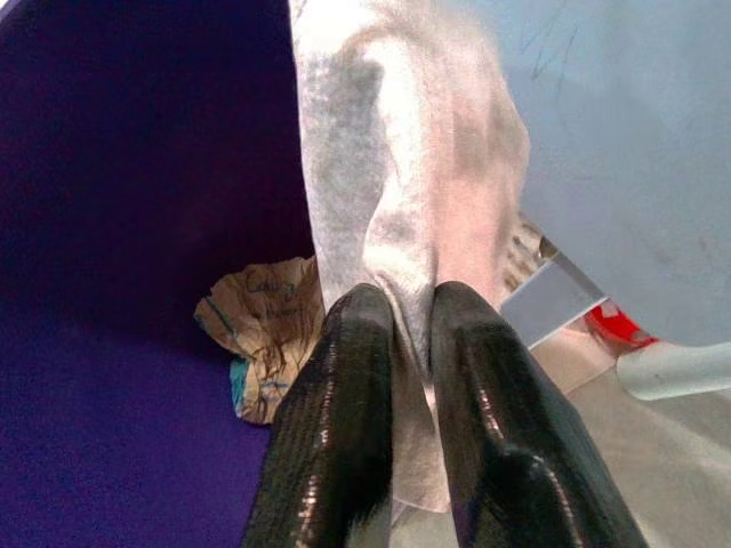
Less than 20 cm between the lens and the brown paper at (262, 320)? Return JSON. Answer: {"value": false}
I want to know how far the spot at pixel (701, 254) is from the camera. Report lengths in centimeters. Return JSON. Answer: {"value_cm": 24.0}
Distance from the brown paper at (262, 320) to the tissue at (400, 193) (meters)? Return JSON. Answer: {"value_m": 0.350}
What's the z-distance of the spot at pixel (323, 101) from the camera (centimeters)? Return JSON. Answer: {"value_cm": 10.3}
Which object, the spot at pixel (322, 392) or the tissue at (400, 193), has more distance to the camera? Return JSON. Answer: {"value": "tissue at (400, 193)"}
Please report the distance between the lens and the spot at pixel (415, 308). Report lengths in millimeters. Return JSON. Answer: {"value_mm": 88}
